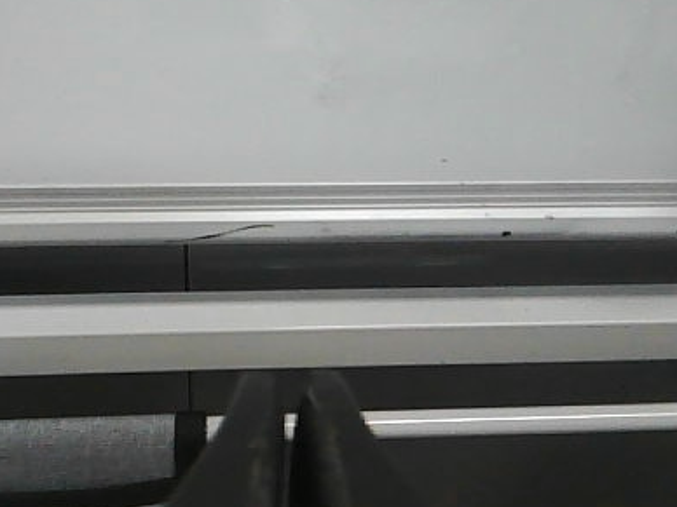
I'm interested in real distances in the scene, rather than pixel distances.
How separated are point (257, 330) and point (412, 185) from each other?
7.1 cm

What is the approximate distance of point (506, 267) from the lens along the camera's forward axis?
0.919 feet

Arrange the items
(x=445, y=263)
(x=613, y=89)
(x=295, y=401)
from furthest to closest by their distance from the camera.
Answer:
(x=445, y=263)
(x=613, y=89)
(x=295, y=401)

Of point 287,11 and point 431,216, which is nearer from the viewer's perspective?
point 287,11

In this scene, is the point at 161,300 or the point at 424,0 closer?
the point at 424,0

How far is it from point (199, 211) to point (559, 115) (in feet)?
0.350

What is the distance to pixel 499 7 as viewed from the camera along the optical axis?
22.1 centimetres

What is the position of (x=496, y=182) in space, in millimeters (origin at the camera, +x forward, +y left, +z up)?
(257, -47, 21)

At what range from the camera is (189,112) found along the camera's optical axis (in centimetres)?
22.9

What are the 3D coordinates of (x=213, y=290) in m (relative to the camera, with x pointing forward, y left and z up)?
(0.271, 0.039, -0.012)

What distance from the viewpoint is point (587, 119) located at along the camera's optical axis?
0.810ft

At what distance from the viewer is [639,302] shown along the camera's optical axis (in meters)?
0.304

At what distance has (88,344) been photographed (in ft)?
0.914

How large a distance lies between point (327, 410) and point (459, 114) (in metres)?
0.154

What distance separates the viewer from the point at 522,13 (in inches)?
8.77

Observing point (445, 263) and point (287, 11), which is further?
point (445, 263)

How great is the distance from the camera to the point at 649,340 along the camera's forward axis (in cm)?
31.0

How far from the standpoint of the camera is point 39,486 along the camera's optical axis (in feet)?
1.040

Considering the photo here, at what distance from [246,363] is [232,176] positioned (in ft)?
0.234

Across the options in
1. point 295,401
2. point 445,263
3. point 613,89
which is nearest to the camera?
point 295,401

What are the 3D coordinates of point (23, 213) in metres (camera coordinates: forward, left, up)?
(0.247, 0.092, 0.012)

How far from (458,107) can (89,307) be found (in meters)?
0.131

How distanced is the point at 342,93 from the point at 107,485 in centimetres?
17.9
